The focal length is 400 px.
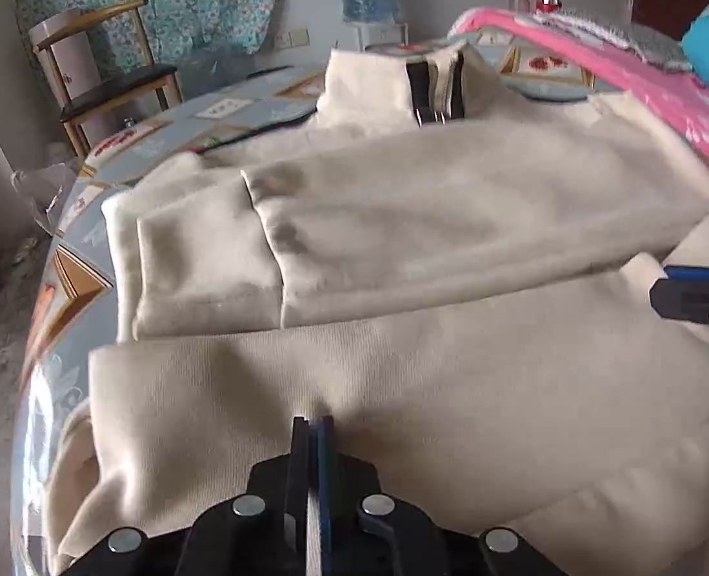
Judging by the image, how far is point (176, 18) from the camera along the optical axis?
1.366m

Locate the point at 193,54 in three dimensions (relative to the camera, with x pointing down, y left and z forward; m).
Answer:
(-1.016, 0.640, 1.377)

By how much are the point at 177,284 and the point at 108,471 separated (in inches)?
3.80

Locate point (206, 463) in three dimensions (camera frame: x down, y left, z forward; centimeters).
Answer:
(5.6, 4.7, 11.2)

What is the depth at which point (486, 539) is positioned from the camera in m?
0.065

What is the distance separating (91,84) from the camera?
1.252 meters

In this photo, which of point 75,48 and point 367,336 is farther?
point 75,48

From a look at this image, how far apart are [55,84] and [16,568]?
1.608m

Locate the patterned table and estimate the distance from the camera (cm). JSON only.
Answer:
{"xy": [78, 270], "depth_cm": 22.8}

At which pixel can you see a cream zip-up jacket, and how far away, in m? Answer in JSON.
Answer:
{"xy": [439, 231], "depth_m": 0.202}

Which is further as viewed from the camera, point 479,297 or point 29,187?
point 29,187

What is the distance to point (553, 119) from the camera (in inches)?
13.03

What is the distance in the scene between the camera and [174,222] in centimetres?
20.8

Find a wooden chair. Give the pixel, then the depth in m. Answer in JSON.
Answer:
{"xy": [104, 83], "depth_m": 1.138}

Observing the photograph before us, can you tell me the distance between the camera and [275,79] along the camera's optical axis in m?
0.488

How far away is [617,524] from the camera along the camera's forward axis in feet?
0.299

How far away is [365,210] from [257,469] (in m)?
0.152

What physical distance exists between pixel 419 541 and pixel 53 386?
7.80 inches

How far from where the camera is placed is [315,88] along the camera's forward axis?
1.428 ft

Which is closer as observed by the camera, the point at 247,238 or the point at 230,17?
the point at 247,238
